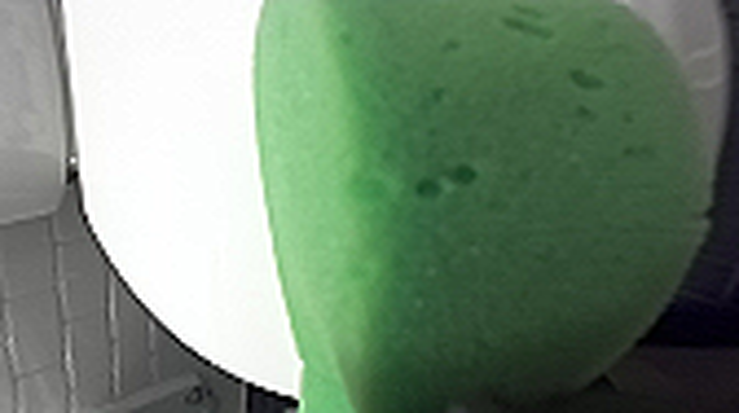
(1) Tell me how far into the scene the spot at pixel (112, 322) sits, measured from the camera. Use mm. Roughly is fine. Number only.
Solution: 798
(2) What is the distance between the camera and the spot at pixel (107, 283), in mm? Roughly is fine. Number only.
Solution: 767
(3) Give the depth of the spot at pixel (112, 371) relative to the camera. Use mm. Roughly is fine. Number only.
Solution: 831
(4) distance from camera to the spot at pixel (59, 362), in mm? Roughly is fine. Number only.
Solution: 740
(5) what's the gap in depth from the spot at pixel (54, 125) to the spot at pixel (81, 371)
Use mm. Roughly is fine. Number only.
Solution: 321
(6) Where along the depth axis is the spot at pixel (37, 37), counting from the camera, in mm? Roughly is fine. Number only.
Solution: 424
